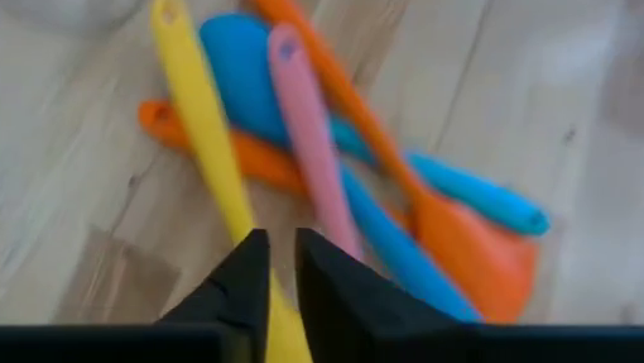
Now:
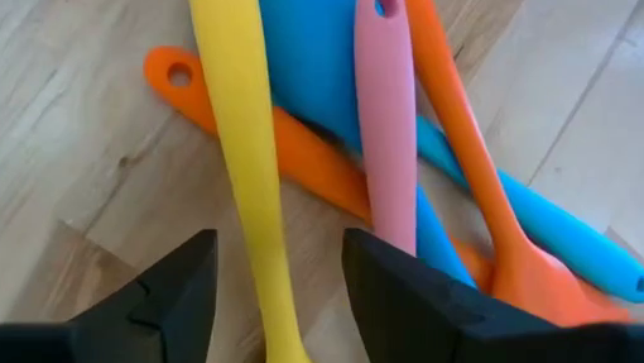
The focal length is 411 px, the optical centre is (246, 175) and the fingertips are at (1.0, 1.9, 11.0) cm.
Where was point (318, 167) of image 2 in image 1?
[267, 165]
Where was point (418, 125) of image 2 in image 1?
[334, 127]
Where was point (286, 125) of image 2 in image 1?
[240, 140]
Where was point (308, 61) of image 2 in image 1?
[249, 93]
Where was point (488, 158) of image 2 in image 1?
[389, 140]
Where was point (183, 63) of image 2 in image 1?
[164, 108]
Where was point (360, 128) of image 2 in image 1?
[288, 134]
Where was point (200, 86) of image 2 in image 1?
[177, 122]
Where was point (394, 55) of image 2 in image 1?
[299, 81]
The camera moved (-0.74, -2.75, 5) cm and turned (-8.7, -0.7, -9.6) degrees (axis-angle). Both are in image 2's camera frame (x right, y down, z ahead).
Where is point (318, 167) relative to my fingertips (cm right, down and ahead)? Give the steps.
Same point in image 1: (267, 165)
Lens distortion: small
Corrected for the turn = (267, 165) rotated by (8.7, 0.7, 9.6) degrees = (279, 106)
Parallax in y = 106 - 167 = -61 px
Pixels from centre = 106 - 175 = -69 px
Depth = (focal length * move down - pixels from centre * move ahead) / parallax = (411 * (-2.75) - (-69) * 5) / (-61) = (-1130.25 - (-345)) / (-61) = -785.25 / (-61) = 12.9 cm
Right of the camera = (x - centre x) * depth / focal length = (318 - 246) * 12.9 / 411 = 2.3 cm
Down from the camera = (y - centre y) * depth / focal length = (167 - 175) * 12.9 / 411 = -0.3 cm
Offset = (right, down, depth) - fingertips = (2.3, -0.3, 12.9) - (1.0, 1.9, 11.0) = (1.3, -2.2, 1.9) cm
Is that point where the fingertips would close? no
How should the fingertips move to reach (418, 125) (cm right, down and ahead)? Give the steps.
Same point in image 1: (334, 127)
Lens distortion: small
Corrected for the turn = (334, 127) rotated by (8.7, 0.7, 9.6) degrees = (354, 79)
Parallax in x = 354 - 418 = -64 px
Pixels from centre = 354 - 246 = 108 px
Depth = (focal length * move right - pixels from centre * move ahead) / parallax = (411 * (-0.74) - 108 * 5) / (-64) = (-304.14 - 540) / (-64) = -844.14 / (-64) = 13.2 cm
Right of the camera = (x - centre x) * depth / focal length = (418 - 246) * 13.2 / 411 = 5.5 cm
Down from the camera = (y - centre y) * depth / focal length = (125 - 175) * 13.2 / 411 = -1.6 cm
Offset = (right, down, depth) - fingertips = (5.5, -1.6, 13.2) - (1.0, 1.9, 11.0) = (4.5, -3.5, 2.2) cm
Is that point where the fingertips would close? no
